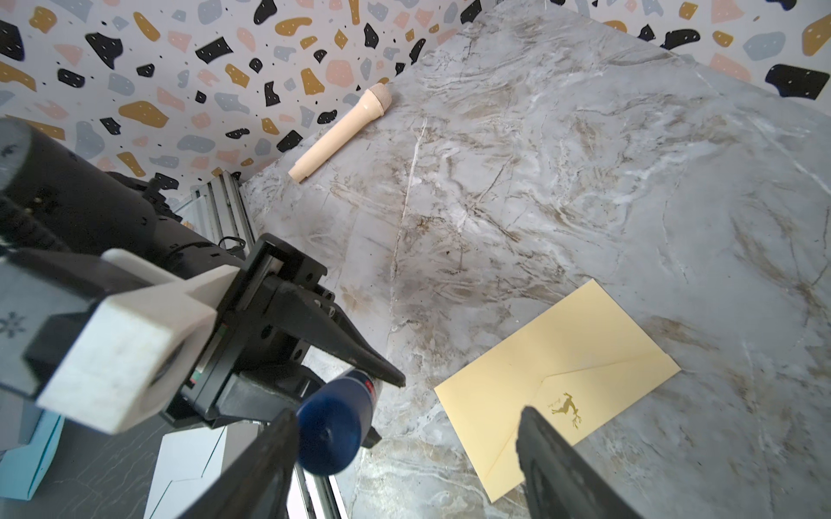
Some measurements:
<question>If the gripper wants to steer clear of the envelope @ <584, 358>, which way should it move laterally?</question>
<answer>left</answer>
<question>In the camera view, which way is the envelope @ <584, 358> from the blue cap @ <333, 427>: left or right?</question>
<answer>right</answer>
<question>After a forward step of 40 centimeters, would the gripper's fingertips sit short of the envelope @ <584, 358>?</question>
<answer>nope</answer>
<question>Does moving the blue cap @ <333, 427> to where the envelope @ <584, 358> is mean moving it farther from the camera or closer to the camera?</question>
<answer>farther</answer>
